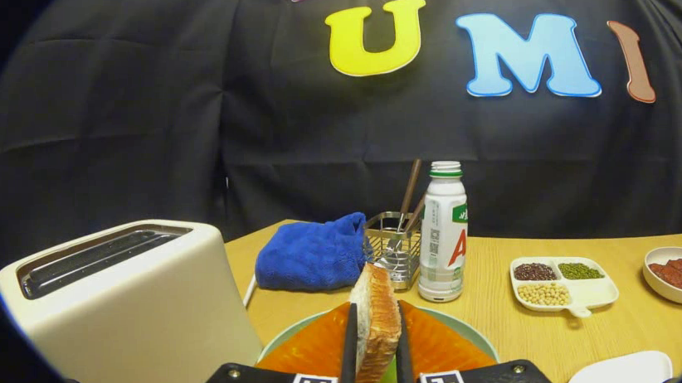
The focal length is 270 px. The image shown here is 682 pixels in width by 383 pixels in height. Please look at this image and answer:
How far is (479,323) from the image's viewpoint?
9.47 inches

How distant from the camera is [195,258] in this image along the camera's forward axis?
5.70 inches

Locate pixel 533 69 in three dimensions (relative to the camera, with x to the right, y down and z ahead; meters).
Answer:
(0.439, -0.339, 0.455)

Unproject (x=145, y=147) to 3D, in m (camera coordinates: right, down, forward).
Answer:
(-0.645, -0.166, 0.707)

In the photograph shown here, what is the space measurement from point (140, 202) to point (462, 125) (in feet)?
3.166

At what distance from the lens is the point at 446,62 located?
22.30 inches

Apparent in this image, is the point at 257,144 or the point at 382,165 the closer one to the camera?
the point at 382,165

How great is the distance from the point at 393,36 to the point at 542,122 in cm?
46.4

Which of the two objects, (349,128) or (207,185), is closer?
(349,128)

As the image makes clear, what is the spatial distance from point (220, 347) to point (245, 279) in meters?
0.265

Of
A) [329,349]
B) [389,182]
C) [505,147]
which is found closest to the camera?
[329,349]

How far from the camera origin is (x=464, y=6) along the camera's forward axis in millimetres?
513

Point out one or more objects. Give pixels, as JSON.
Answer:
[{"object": "wooden table", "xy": [616, 327]}, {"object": "upright bread slice", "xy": [375, 323]}]

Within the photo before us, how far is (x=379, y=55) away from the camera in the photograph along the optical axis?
646 mm

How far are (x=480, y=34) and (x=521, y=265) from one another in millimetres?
623

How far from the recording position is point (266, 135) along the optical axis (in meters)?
0.860

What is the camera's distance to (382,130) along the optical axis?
0.672m

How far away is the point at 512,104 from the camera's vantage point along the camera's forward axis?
0.500 m
